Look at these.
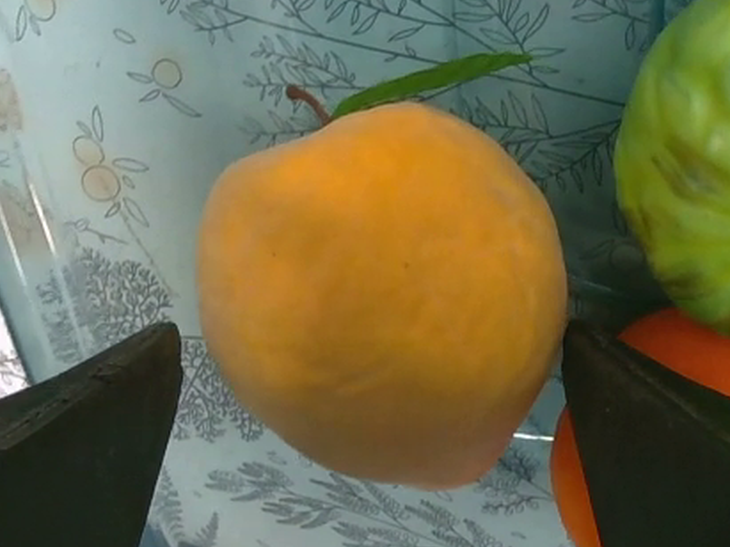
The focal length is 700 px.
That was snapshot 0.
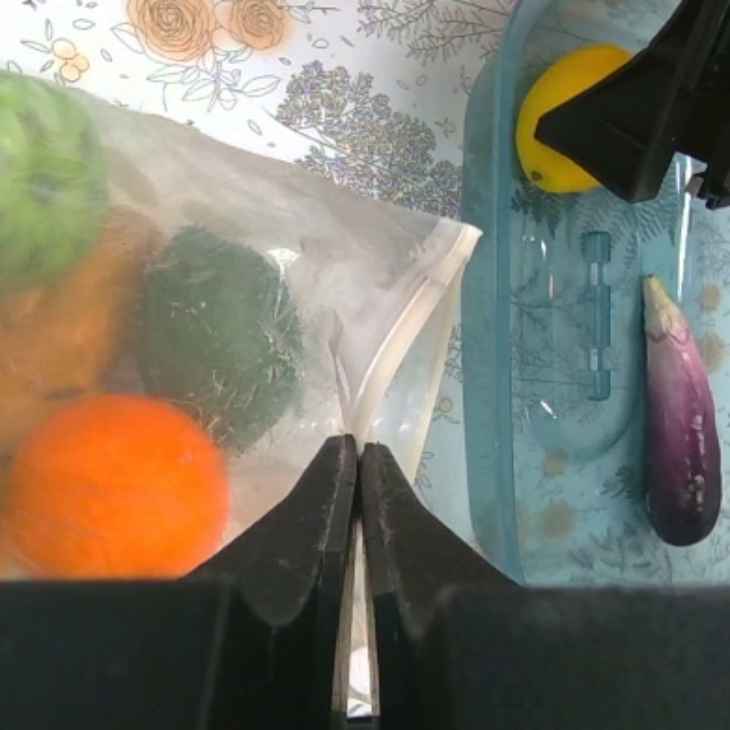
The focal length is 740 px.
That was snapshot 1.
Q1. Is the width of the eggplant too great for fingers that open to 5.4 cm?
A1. No

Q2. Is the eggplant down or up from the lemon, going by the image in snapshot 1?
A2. down

